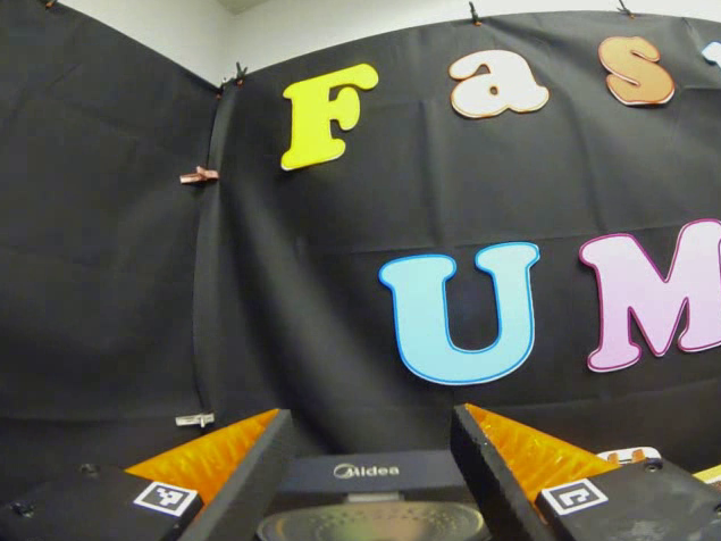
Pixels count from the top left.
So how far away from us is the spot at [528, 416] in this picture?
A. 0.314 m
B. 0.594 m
B
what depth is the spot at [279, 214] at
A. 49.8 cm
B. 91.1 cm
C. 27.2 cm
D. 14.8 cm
B
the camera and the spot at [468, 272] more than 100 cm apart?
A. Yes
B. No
B
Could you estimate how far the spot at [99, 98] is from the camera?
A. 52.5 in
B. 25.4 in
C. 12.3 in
B
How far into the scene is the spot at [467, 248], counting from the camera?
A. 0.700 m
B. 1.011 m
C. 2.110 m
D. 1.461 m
A
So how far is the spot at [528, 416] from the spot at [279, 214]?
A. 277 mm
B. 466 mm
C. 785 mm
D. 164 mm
C
